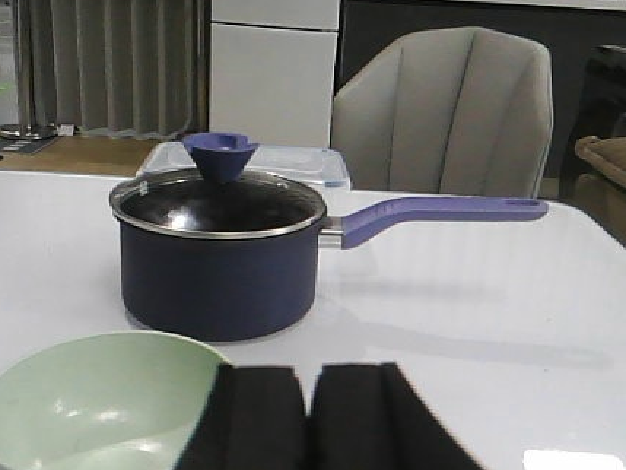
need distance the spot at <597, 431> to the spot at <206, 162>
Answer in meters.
approx 0.339m
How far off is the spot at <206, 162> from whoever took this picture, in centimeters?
Around 56.8cm.
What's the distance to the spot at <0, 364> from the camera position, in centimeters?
About 50.2cm from the camera.
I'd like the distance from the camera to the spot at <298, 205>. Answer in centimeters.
I'd say 58.3cm.
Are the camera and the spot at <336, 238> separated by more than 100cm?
No
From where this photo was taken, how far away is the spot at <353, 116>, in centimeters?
Close to 160.8cm.
